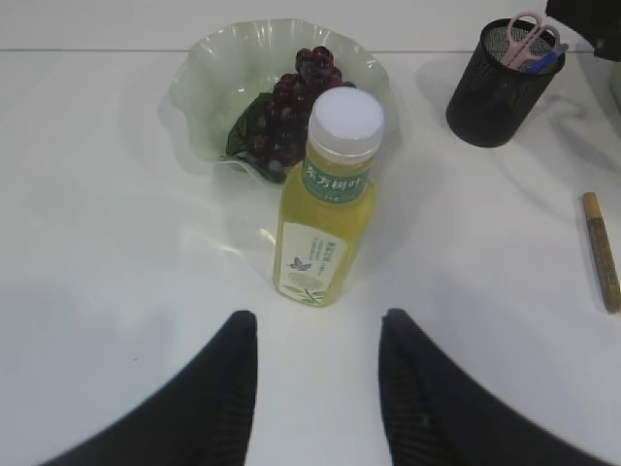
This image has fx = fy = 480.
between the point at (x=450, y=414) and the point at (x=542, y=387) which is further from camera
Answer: the point at (x=542, y=387)
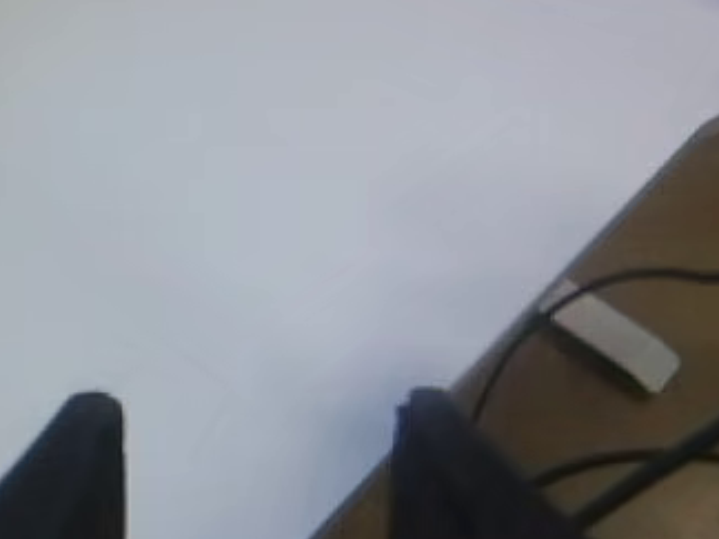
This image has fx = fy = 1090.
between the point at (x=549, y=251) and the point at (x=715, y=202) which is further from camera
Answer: the point at (x=715, y=202)
